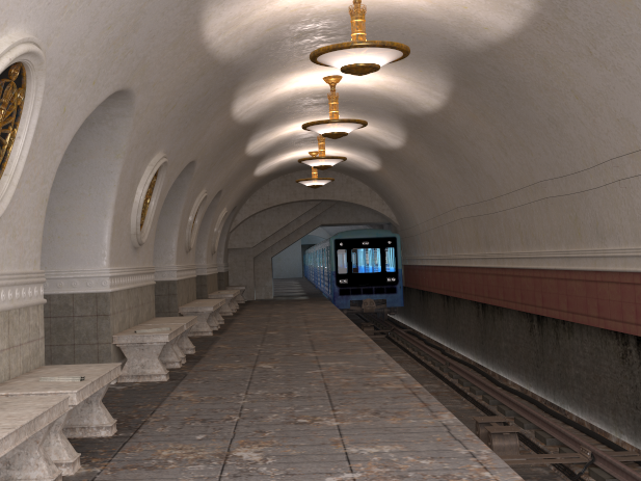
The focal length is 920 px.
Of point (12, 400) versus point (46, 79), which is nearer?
point (12, 400)

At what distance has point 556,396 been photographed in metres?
13.6

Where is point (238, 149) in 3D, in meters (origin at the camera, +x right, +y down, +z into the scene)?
(-1.58, -1.76, 17.61)

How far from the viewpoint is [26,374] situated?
6387mm

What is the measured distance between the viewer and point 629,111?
9.02m

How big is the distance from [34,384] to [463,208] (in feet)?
44.1

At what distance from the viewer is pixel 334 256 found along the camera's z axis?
1116 inches

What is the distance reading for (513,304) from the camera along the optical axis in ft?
50.6

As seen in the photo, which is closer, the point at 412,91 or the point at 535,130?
the point at 535,130

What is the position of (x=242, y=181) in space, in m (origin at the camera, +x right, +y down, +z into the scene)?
(-1.95, -1.48, 22.89)

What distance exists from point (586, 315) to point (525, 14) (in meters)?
4.31

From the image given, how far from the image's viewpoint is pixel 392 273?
28.4 metres

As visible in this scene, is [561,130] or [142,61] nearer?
[142,61]

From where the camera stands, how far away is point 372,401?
8.01 metres

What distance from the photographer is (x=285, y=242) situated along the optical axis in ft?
101

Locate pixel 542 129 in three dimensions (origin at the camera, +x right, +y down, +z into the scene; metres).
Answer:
(2.74, -1.38, 11.56)

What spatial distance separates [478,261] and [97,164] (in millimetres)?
10081

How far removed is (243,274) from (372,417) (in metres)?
22.9

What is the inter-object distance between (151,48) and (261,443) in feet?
12.0

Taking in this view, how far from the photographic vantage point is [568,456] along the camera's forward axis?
999cm

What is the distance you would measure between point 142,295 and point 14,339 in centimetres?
572

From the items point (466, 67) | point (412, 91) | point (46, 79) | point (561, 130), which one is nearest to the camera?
point (46, 79)

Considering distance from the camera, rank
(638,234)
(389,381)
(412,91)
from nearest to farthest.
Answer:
(389,381)
(638,234)
(412,91)
